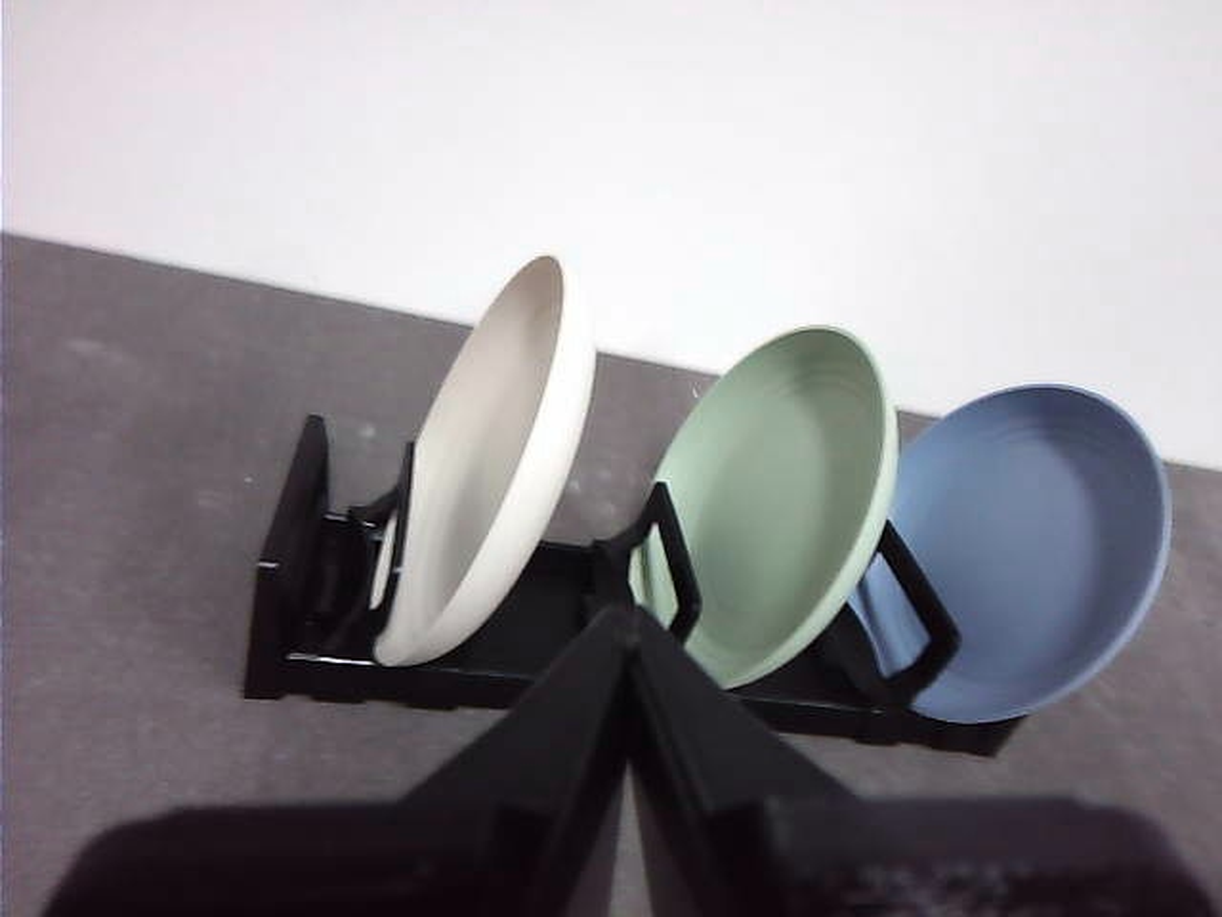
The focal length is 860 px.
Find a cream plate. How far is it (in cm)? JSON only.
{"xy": [485, 469], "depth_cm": 42.3}
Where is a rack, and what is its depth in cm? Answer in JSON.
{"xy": [304, 610], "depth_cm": 41.8}
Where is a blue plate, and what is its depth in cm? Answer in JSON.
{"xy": [1032, 545], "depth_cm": 49.1}
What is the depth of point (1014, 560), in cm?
49.5
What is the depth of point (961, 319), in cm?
82.9
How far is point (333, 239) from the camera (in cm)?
71.5
